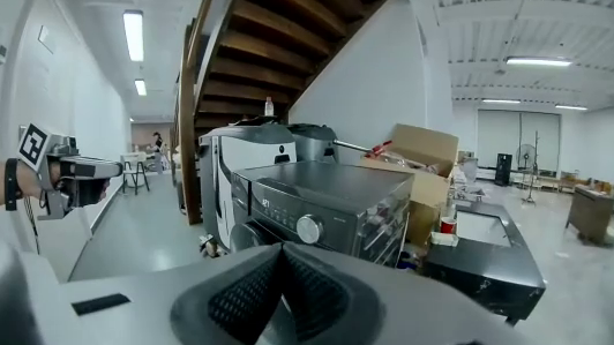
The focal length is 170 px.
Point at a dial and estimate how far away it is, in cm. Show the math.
Pixel: (309, 230)
Opposite edges: (295, 224), (322, 233)
Size in the image = √((322 - 295)² + (233 - 224)²) = 28 px
Physical size ≈ 6.2 cm
Distance from the camera = focal length × physical size / size in the image = 170 × 6.2 / 28 = 37.6 cm
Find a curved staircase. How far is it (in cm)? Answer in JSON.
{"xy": [264, 8], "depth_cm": 113.4}
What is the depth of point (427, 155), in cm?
114.5
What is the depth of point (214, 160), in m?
1.093
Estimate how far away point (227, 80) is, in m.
1.625
